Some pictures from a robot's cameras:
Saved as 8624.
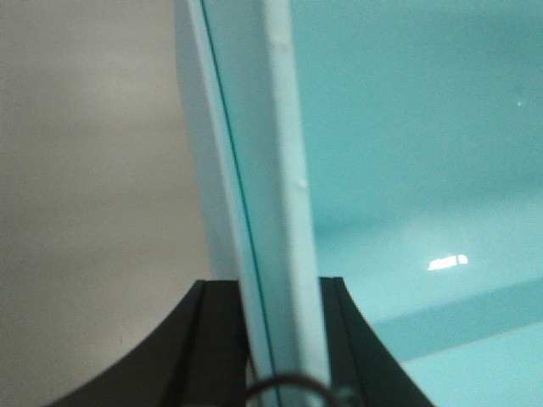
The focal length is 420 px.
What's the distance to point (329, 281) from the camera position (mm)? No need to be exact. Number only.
99

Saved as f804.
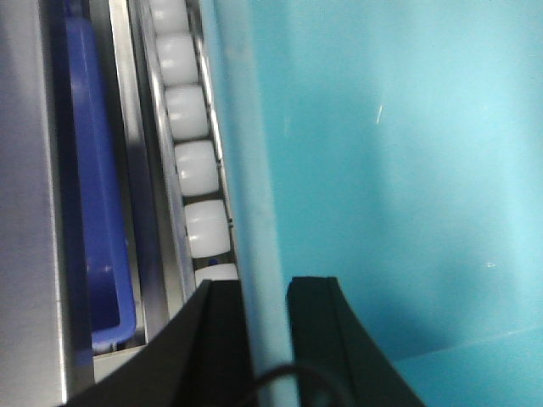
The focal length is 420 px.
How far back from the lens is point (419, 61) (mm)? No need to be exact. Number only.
201

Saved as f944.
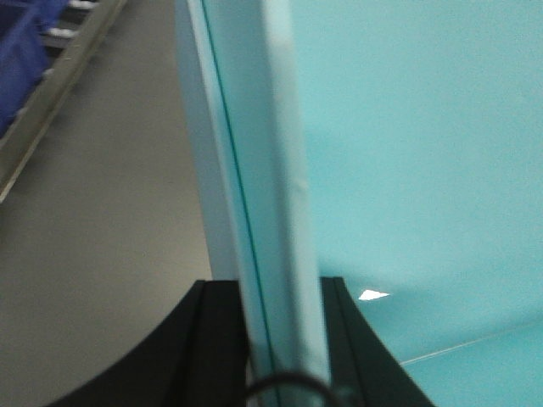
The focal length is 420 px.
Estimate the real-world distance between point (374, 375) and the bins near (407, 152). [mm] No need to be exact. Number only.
122

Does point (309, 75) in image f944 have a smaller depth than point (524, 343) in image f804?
yes

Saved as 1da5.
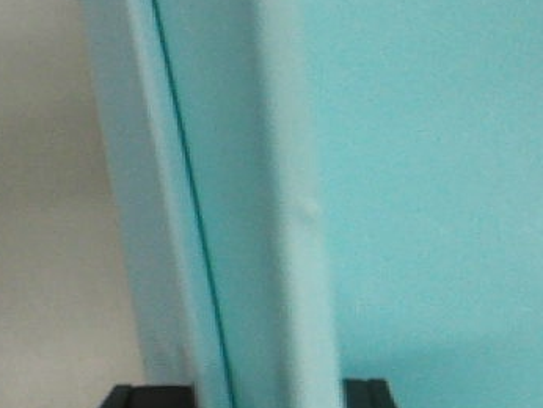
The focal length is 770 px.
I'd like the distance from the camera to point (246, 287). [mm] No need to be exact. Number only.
86

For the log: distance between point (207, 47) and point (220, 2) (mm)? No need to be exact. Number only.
8

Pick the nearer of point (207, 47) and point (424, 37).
point (207, 47)

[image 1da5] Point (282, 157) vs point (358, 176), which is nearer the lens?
point (282, 157)

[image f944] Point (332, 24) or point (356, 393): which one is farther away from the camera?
point (332, 24)

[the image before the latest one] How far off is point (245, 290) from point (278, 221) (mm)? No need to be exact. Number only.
18

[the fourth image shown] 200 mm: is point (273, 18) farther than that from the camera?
no

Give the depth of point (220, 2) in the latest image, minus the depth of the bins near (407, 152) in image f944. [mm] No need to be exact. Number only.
-93

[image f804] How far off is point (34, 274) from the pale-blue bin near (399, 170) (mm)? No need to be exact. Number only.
185

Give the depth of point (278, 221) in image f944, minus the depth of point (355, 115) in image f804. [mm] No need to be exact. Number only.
-138

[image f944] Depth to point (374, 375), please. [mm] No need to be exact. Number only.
71

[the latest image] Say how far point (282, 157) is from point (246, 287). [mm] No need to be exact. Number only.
18

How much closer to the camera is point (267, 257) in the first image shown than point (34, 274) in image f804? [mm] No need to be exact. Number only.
118

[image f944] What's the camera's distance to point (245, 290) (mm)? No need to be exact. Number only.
81

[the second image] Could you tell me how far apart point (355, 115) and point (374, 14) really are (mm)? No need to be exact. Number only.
48

